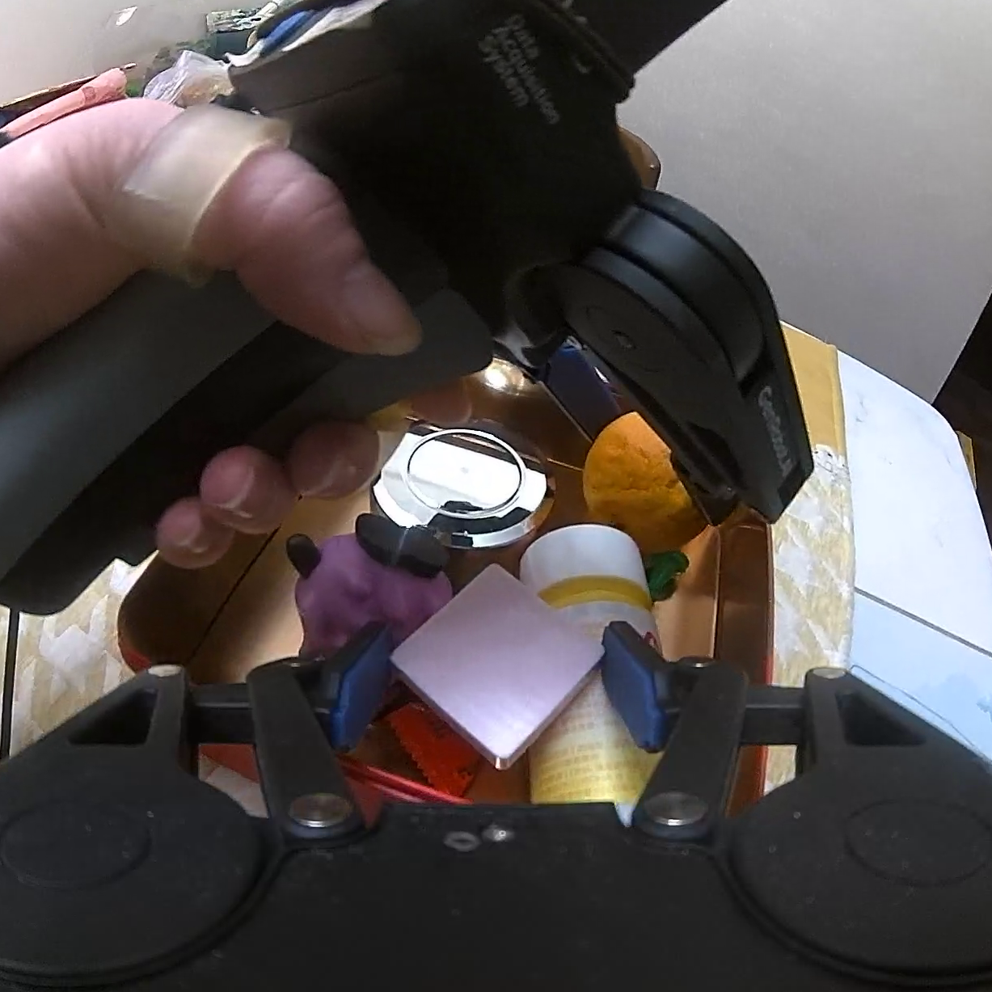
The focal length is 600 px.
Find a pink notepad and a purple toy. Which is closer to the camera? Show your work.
Pink notepad: at (496, 660), depth ≈ 13.9 cm
Purple toy: at (380, 573), depth ≈ 17.9 cm
Depths: 13.9 < 17.9
Closer: pink notepad
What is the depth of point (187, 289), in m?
0.08
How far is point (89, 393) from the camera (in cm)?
7.8
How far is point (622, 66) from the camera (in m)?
0.07
